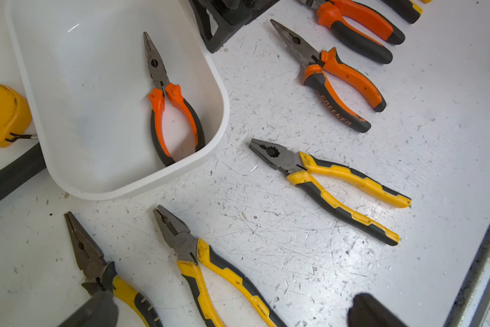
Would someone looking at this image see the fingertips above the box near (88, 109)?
no
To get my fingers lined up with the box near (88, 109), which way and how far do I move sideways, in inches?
left: 6.6
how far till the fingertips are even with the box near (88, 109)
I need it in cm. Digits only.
21.8
